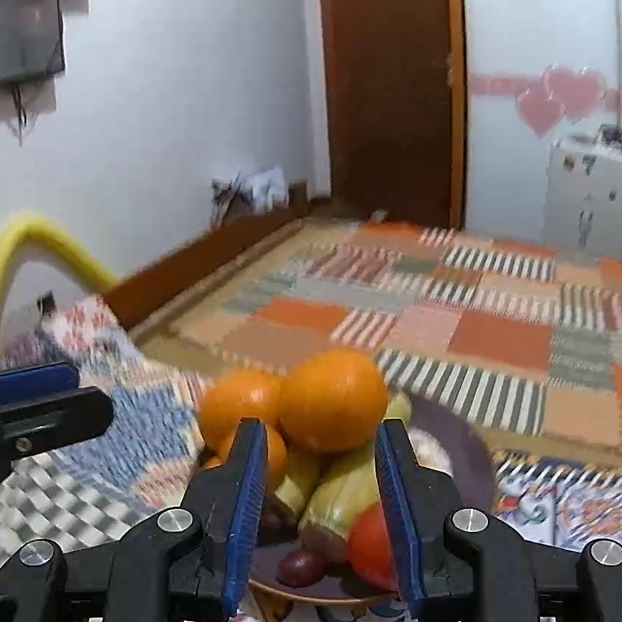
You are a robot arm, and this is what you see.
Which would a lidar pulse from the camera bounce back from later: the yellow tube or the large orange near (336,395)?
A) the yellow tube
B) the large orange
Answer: A) the yellow tube
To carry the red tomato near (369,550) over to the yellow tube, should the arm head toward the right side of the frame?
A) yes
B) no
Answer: B) no
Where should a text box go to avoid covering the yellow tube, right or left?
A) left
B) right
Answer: B) right
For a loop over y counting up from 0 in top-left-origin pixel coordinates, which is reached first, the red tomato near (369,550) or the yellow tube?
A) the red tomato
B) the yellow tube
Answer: B) the yellow tube
